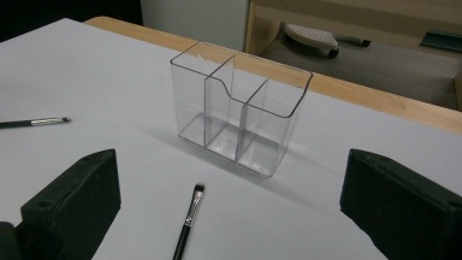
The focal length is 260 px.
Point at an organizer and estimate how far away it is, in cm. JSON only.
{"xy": [234, 105], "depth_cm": 24.4}
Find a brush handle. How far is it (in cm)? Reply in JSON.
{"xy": [181, 244], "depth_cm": 22.7}
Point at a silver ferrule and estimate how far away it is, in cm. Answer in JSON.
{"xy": [196, 195], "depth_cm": 26.6}
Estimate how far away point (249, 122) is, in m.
0.246
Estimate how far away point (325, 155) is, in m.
0.307
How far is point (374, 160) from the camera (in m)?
0.082
